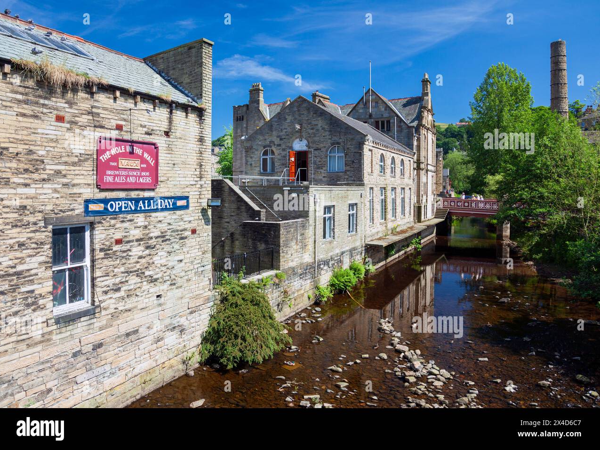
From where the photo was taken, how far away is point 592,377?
11.3 meters

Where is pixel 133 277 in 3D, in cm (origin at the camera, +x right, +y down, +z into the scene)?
(-400, 127, 947)

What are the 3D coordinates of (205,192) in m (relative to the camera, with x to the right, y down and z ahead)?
(-2.74, -0.95, 11.51)

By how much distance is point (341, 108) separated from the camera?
42.7 metres

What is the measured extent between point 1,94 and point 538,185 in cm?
2543

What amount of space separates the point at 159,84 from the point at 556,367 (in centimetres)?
1441

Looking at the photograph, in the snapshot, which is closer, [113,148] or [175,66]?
[113,148]

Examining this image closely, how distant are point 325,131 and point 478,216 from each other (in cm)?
2268

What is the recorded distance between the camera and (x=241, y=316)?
11.6m

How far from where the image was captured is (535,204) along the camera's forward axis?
22902 mm

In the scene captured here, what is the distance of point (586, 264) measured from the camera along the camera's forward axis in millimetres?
14008

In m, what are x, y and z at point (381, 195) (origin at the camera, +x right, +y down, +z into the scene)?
(5.90, -2.16, 28.53)

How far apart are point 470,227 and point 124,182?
53.4 meters

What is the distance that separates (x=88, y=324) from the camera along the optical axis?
8.45 meters

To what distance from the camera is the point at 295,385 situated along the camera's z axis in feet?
35.1

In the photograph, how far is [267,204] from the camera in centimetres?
1987

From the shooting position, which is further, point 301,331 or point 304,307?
point 304,307

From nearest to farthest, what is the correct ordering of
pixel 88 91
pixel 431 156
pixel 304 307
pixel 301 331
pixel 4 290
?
1. pixel 4 290
2. pixel 88 91
3. pixel 301 331
4. pixel 304 307
5. pixel 431 156

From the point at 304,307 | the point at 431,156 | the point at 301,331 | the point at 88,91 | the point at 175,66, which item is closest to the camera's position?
the point at 88,91

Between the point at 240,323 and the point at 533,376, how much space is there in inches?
337

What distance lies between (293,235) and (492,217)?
22.9 m

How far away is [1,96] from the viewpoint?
279 inches

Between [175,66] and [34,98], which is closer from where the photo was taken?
[34,98]
